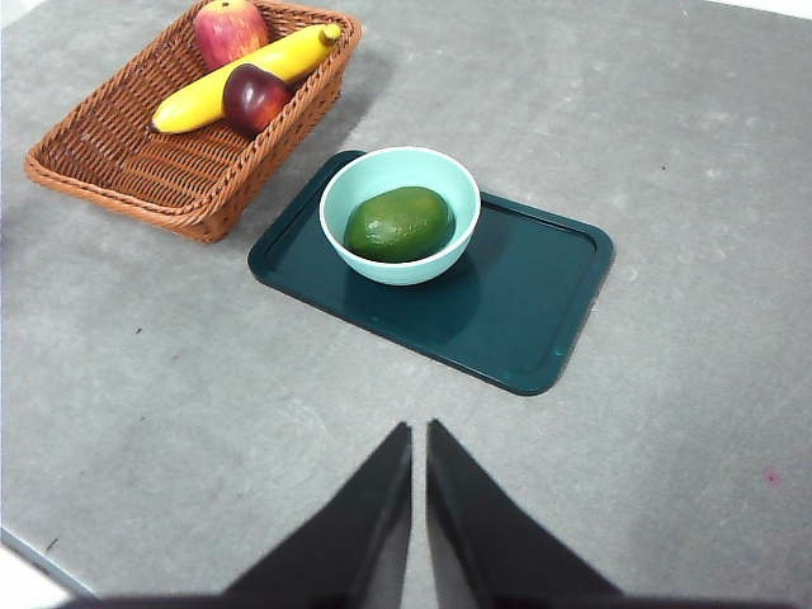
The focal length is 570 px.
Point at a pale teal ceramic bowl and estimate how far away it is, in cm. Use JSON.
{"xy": [340, 229], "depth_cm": 43.0}
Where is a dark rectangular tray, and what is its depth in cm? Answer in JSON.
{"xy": [533, 319], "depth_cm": 42.4}
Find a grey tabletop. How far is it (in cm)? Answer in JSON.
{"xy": [711, 152], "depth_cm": 51.1}
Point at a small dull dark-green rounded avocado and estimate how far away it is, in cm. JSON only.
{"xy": [400, 225], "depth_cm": 42.2}
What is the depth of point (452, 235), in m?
0.454
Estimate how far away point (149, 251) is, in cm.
49.3
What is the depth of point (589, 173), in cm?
50.8
